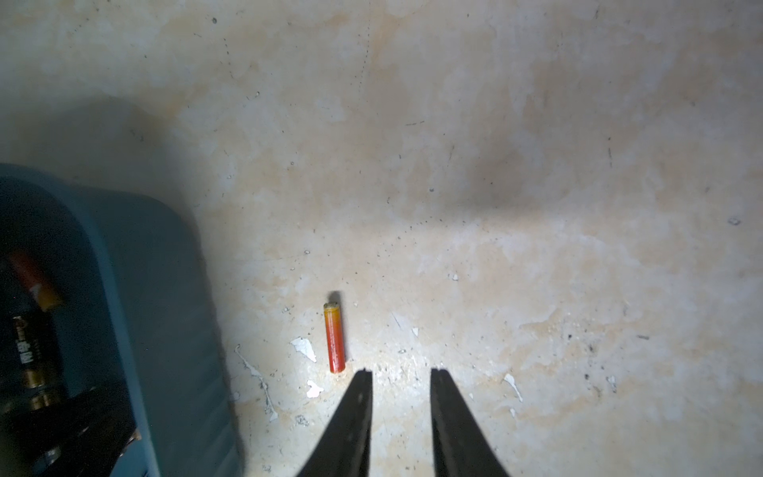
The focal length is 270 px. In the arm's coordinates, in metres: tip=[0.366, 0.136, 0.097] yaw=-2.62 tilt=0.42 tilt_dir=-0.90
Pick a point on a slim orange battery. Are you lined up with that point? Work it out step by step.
Slim orange battery: at (332, 315)
Going straight down, the gripper lands at: (398, 309)
Gap right in the picture ≈ -0.042 m
Gap up in the picture ≈ -0.001 m
Picture right, in the arm's axes = (cos(yaw), sin(yaw)) = (cos(-2.62), sin(-2.62)) = (-0.867, -0.498)
Picture up, in the arm's axes = (-sin(yaw), cos(yaw)) = (0.498, -0.867)
Move = gap right · picture right + gap up · picture up = -0.042 · (-0.867, -0.498) + (-0.001) · (0.498, -0.867) = (0.036, 0.022) m
New position = tip + move = (0.366, 0.136) + (0.036, 0.022) = (0.402, 0.158) m
Length of the move = √(0.036² + 0.022²) = 0.042 m
Lined up (within 0.02 m)? 0.042 ≥ 0.02, so no
